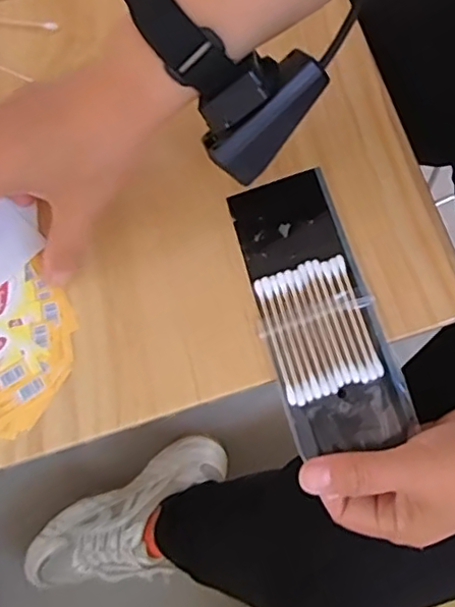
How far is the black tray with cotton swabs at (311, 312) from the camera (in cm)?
33.7
